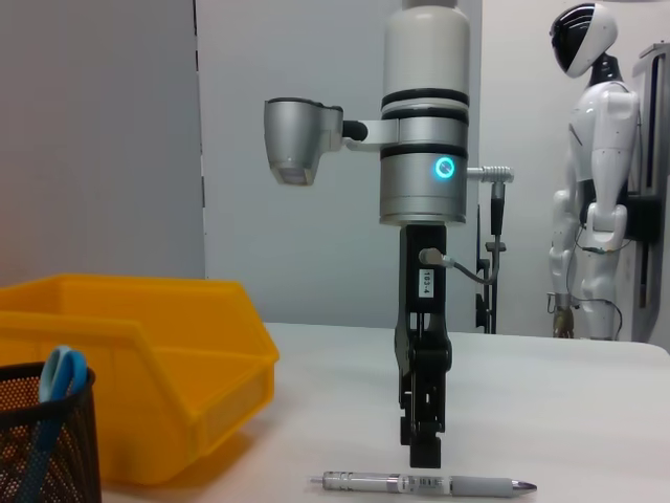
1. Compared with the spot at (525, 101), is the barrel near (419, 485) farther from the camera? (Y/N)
N
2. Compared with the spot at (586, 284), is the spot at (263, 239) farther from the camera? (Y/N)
N
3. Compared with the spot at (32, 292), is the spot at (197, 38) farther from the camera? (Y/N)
Y
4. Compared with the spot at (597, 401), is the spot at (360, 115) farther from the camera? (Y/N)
Y
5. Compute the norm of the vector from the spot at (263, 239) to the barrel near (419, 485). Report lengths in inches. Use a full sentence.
The Euclidean distance from the spot at (263, 239) to the barrel near (419, 485) measures 21.8 inches.
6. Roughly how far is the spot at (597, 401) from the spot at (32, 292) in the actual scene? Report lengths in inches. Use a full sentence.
From the spot at (597, 401) to the spot at (32, 292) it is 20.0 inches.
